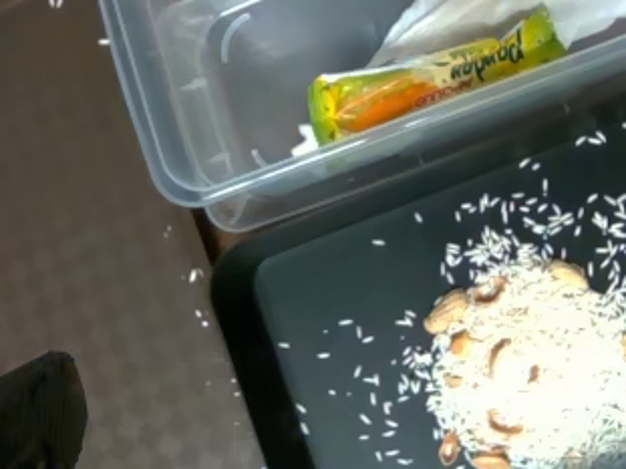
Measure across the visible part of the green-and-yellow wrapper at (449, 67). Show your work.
Actual size ≈ 13.2 cm
Edge pixels: (310, 114), (555, 32)
Size in pixels = √((555 - 310)² + (114 - 32)²) = 258 px
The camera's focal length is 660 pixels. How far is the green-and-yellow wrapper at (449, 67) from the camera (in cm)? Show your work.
Distance = focal length × actual size / size in pixels = 660 × 13.2 / 258 = 33.8 cm
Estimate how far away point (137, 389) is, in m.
0.36
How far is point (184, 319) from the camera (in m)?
0.36
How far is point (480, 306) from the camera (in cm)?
34.4
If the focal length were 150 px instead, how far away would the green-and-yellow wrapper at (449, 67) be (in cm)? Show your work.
Distance = focal length × actual size / size in pixels = 150 × 13.2 / 258 = 7.7 cm
